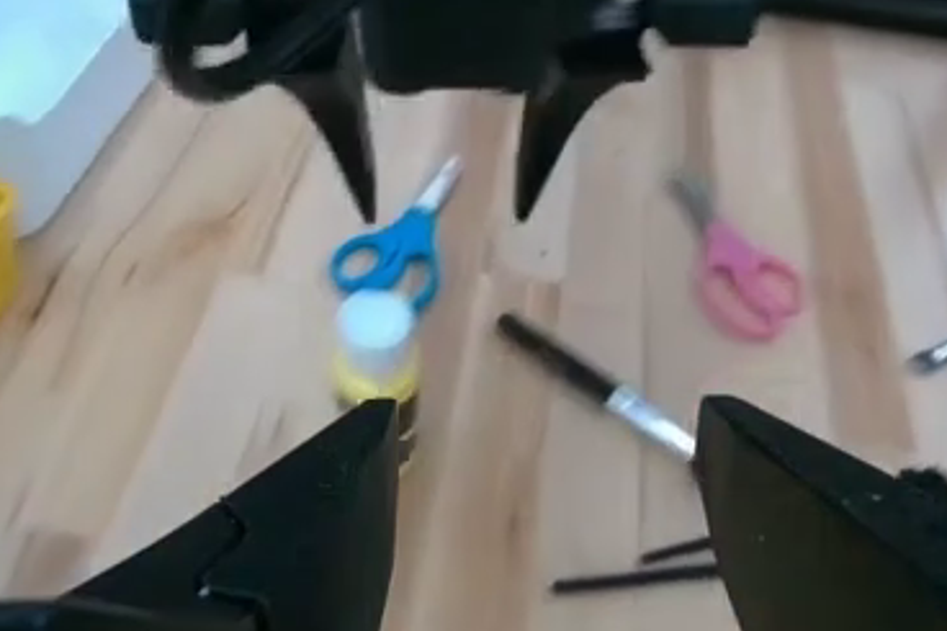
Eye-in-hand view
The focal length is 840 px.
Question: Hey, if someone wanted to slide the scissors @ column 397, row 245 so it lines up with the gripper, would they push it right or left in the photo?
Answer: Right

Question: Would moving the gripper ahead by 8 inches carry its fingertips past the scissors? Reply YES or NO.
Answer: NO

